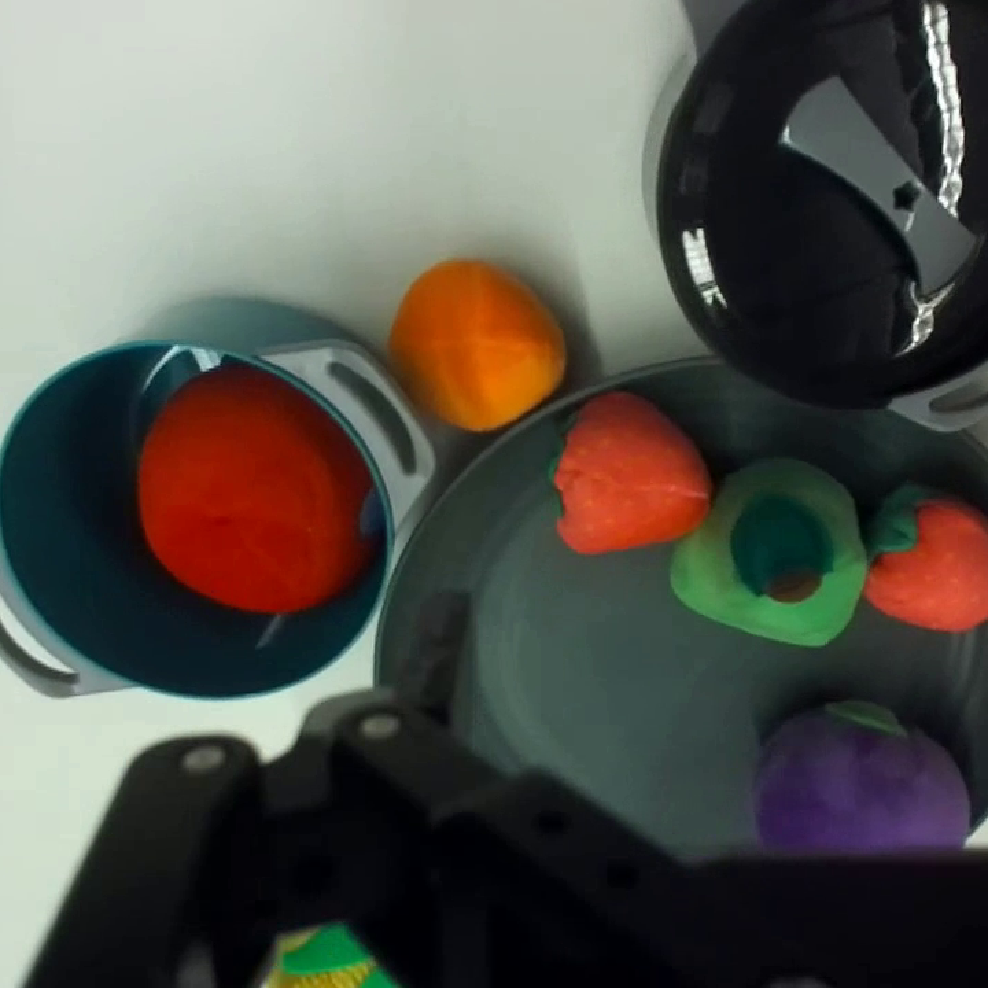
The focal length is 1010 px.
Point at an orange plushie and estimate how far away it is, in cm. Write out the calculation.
Position in the image: (253, 486)
Edge pixels: (154, 420), (357, 578)
Apparent span = sqrt((357 - 154)^2 + (578 - 420)^2) = 257 px
Real span ≈ 7.7 cm
Distance from the camera = focal length * real span / apparent span = 1010 * 7.7 / 257 = 30.3 cm
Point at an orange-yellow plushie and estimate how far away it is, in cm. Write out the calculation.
Position in the image: (479, 347)
Edge pixels: (425, 272), (523, 414)
Apparent span = sqrt((523 - 425)^2 + (414 - 272)^2) = 173 px
Real span ≈ 5.5 cm
Distance from the camera = focal length * real span / apparent span = 1010 * 5.5 / 173 = 32.1 cm
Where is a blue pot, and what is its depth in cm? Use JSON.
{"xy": [62, 496], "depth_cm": 31.5}
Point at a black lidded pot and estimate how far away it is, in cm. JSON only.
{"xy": [884, 194], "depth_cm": 24.1}
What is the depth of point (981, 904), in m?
0.090
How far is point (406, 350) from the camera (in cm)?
32.2
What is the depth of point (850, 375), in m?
0.276
